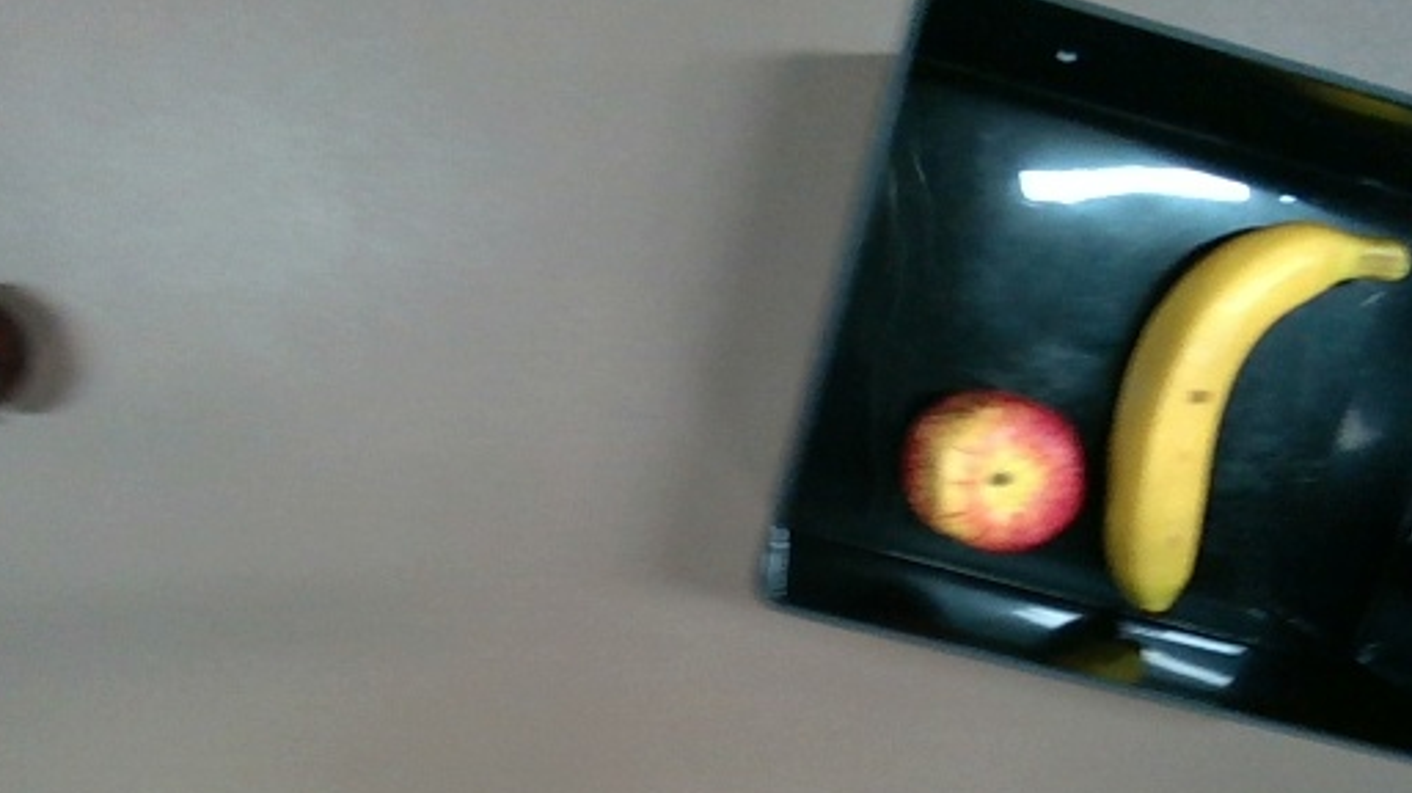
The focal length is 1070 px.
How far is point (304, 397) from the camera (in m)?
0.507
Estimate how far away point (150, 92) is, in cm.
47.3
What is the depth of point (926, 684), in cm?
54.2
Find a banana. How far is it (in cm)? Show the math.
Location: (1256, 276)
Edge pixels: (1104, 541), (1326, 227)
Size in the image = sqrt((1326 - 1104)**2 + (541 - 227)**2) = 385 px
True size ~ 16.4 cm
Distance = focal length * true size / size in the image = 1070 * 16.4 / 385 = 45.6 cm
